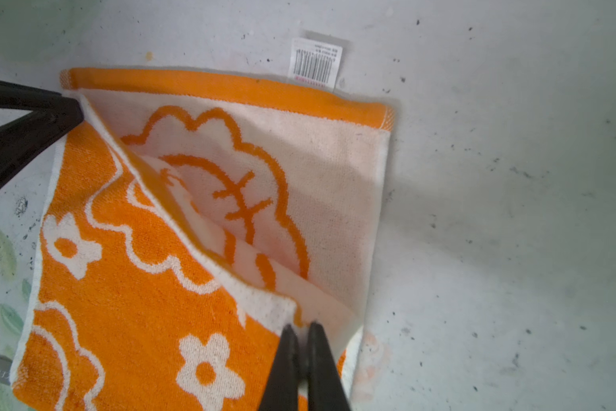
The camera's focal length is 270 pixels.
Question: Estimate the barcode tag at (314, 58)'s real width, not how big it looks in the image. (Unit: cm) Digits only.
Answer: 3.0

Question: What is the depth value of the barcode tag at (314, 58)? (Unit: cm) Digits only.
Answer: 15.8

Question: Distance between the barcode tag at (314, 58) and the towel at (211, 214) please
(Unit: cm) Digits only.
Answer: 11.2

